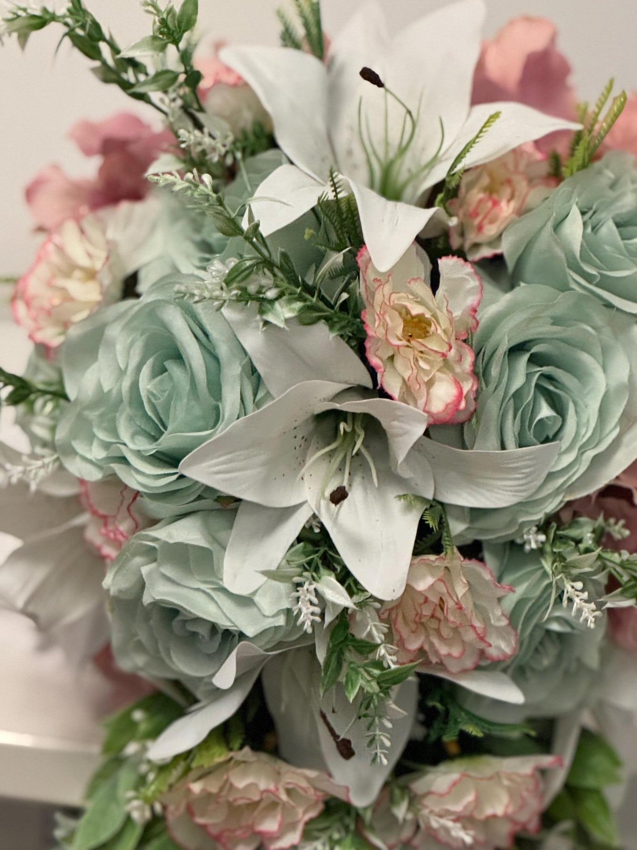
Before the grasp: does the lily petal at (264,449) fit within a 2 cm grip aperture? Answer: no
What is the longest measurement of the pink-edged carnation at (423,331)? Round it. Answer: 7 cm
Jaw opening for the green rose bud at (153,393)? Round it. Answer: 9 cm
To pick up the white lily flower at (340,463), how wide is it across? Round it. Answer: 12 cm
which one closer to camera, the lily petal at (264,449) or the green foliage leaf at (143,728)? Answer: the lily petal
